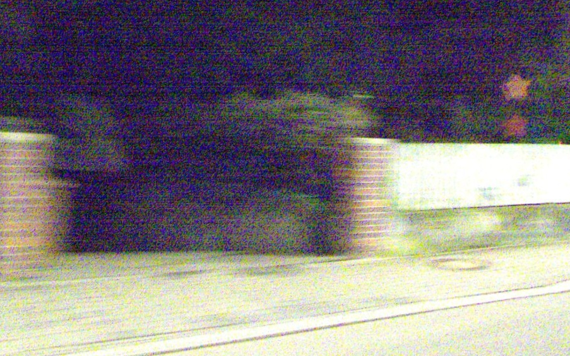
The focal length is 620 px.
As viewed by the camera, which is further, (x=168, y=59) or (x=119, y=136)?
(x=119, y=136)

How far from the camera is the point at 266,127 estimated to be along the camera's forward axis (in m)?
11.3

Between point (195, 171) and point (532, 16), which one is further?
point (532, 16)

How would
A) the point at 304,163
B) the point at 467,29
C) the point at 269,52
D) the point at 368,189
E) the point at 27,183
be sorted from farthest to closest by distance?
the point at 467,29 → the point at 269,52 → the point at 304,163 → the point at 368,189 → the point at 27,183

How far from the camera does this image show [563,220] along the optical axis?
1110 cm

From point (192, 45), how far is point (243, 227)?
233 inches

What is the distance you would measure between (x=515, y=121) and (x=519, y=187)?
172 centimetres

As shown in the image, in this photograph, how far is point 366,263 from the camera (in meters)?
8.39

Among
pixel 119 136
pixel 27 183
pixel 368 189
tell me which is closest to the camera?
pixel 27 183

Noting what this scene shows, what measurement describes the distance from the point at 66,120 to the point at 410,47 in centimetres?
3009

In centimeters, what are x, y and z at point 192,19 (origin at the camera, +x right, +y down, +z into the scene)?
(-234, -385, 1543)

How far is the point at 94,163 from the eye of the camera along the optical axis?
17.2 meters

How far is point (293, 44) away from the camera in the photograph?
13102 millimetres

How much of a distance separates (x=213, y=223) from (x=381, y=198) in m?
4.98

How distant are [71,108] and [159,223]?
4328mm

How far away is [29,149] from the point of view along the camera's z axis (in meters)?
6.28

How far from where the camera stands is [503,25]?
3751 centimetres

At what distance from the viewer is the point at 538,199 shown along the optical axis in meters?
11.0

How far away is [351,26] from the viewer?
15.3 metres

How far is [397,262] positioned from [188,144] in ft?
21.8

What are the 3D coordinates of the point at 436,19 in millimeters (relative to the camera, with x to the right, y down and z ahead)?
(9004, -9180, 38291)

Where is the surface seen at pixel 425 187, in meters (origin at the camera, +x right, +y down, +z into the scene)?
(2.04, 0.12, 9.46)

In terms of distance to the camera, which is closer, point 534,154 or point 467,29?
point 534,154
